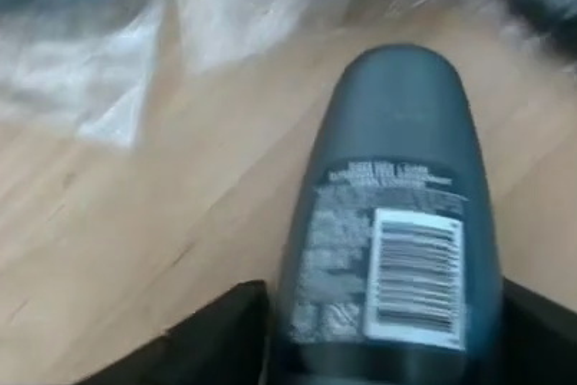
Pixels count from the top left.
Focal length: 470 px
> How does the arm need to move the fingertips, in the gripper frame, to reach the dark grey bottle at (392,246)?
A) right by 2mm / down by 22mm / back by 23mm
B) right by 2mm / up by 22mm / back by 23mm
B)
